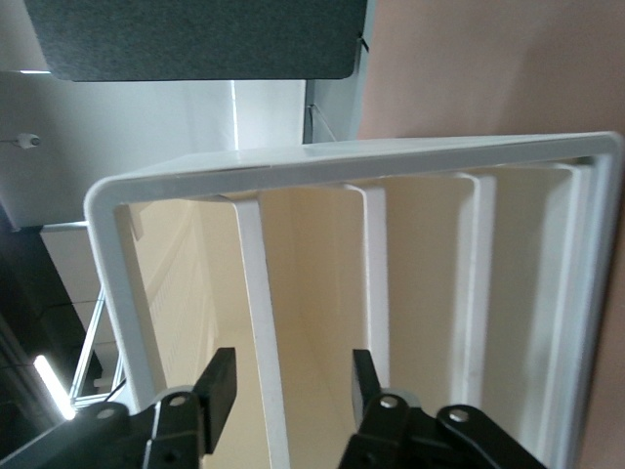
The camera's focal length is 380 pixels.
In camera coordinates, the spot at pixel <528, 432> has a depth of 28.9 cm.
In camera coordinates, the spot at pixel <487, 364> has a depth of 26.6 cm.
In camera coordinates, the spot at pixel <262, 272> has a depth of 18.8 cm.
